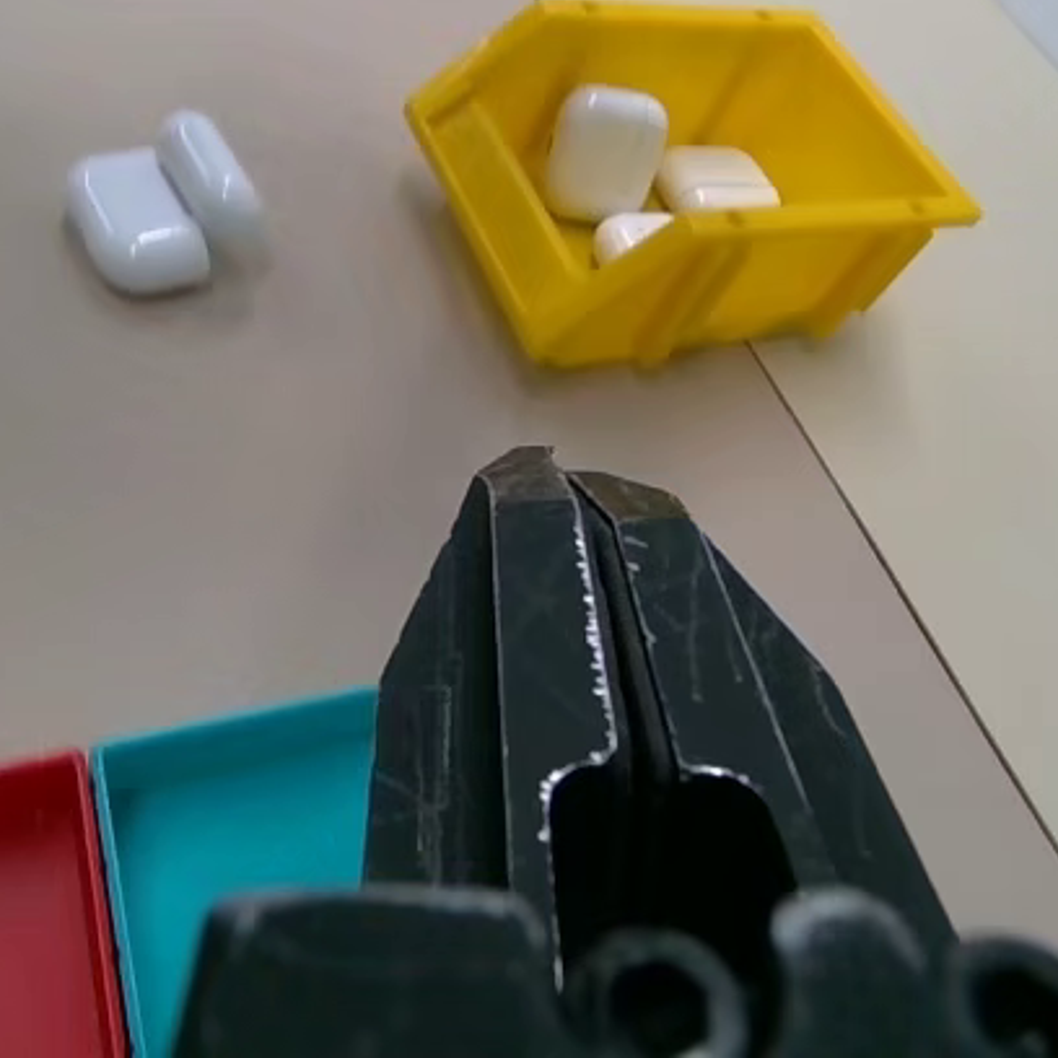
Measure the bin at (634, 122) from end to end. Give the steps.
Real span ≈ 15.0 cm
Opposite edges: (544, 0), (791, 334)
Apparent span = √((791 - 544)² + (334 - 0)²) = 415 px
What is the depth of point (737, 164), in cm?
41.3
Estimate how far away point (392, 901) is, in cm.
4.8
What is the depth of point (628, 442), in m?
0.347
